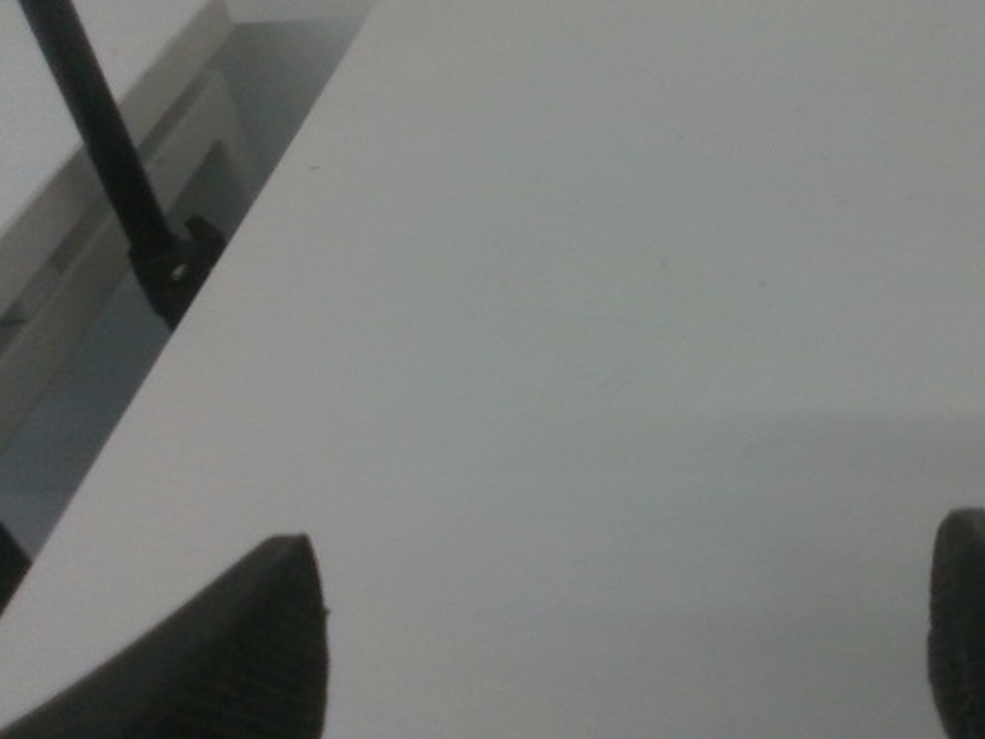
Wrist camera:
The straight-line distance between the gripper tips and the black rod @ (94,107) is 0.40 metres.
